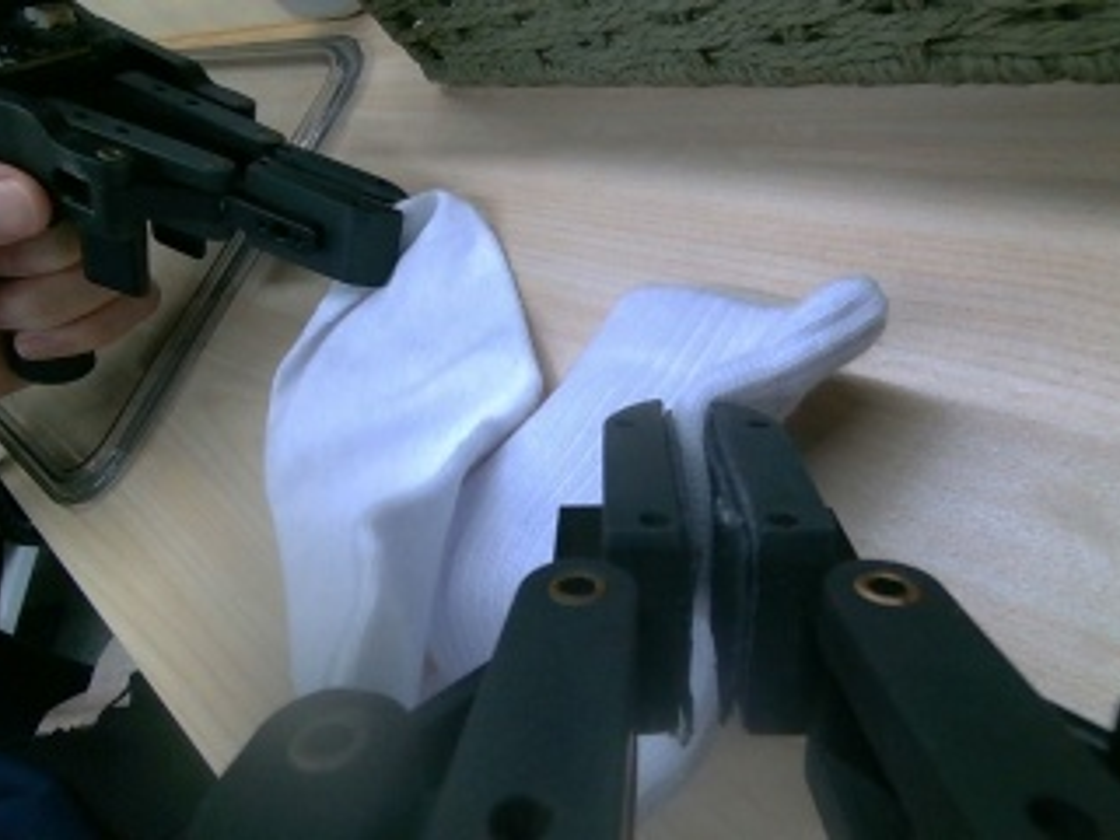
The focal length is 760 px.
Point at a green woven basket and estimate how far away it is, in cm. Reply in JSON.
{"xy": [481, 43], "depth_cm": 21.4}
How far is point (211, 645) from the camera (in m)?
0.198
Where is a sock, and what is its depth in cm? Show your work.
Pixel: (411, 376)
Opposite edges: (291, 669), (478, 216)
Apparent size = sqrt((478 - 291)^2 + (669 - 216)^2) = 490 px
Real size ≈ 12.2 cm
Depth = focal length * real size / apparent size = 760 * 12.2 / 490 = 18.9 cm
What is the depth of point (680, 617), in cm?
7.7
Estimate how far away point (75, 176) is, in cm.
18.4
